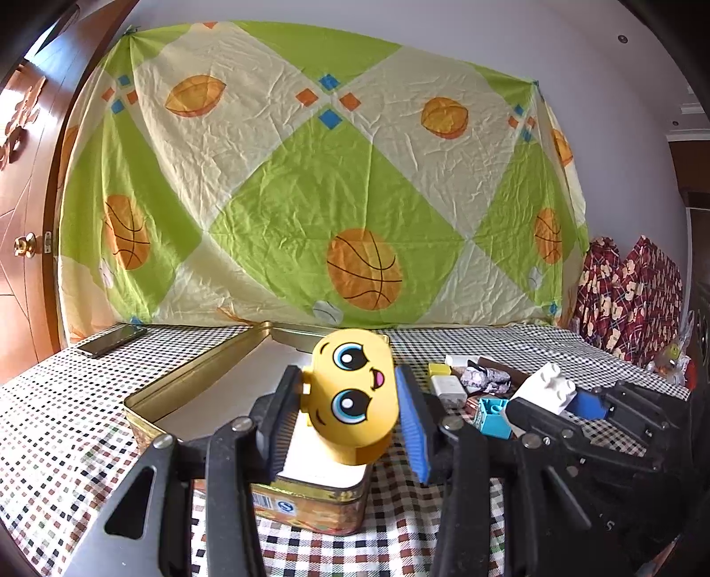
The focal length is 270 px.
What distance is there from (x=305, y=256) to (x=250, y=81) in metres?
0.410

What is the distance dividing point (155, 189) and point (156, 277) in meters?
0.185

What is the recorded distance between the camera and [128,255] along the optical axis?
0.420 meters

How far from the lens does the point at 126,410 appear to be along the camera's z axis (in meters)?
0.144

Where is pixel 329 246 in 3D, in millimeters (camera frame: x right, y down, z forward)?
(-34, -109, 506)

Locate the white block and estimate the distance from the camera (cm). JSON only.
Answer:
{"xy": [544, 391], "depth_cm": 12.1}

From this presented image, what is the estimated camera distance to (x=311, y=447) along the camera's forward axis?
20.8cm

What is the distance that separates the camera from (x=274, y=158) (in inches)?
17.69

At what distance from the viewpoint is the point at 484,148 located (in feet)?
1.727

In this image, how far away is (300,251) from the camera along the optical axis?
0.499 meters

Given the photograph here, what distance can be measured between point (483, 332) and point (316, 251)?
416 millimetres

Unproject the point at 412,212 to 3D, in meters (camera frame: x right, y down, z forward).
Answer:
(0.133, -0.186, 0.522)

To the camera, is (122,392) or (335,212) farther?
(335,212)

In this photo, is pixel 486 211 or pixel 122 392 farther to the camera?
pixel 486 211

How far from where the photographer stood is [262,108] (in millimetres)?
422

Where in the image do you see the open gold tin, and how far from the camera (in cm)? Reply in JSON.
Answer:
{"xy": [178, 382], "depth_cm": 22.7}

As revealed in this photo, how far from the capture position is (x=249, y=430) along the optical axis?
0.074 m

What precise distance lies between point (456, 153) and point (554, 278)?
1.475 ft

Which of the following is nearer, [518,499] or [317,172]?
[518,499]

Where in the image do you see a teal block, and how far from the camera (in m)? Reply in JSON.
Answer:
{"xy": [491, 415], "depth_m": 0.198}

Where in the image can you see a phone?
(111,340)
